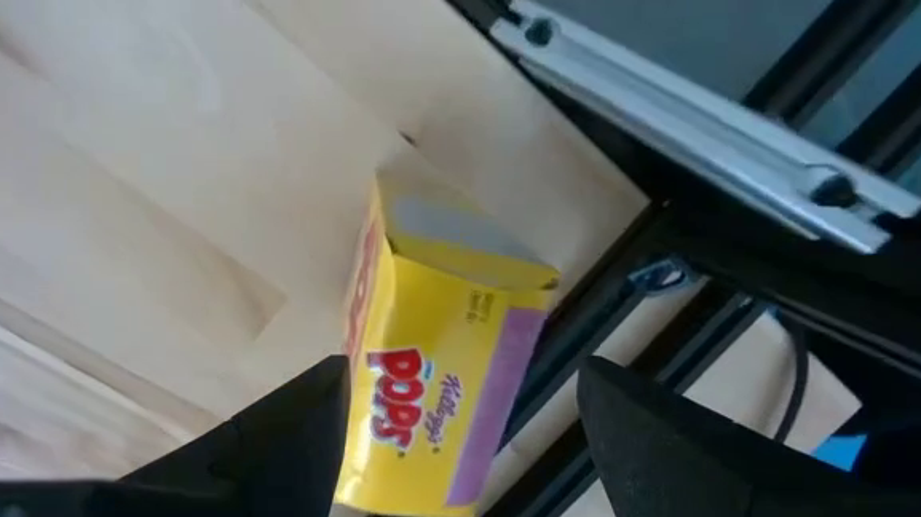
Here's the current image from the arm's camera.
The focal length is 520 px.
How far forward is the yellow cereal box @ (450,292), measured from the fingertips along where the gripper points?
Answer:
0.4 inches
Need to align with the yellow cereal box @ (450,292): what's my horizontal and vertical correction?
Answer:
left by 0.2 inches / up by 0.6 inches
